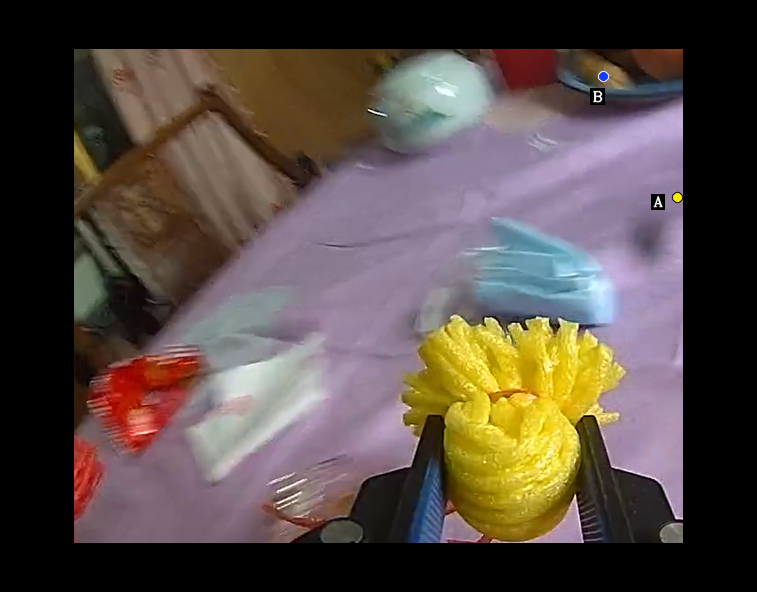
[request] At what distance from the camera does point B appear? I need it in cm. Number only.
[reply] 45.1
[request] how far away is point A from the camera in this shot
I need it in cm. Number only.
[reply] 28.9
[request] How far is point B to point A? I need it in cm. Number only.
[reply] 22.1
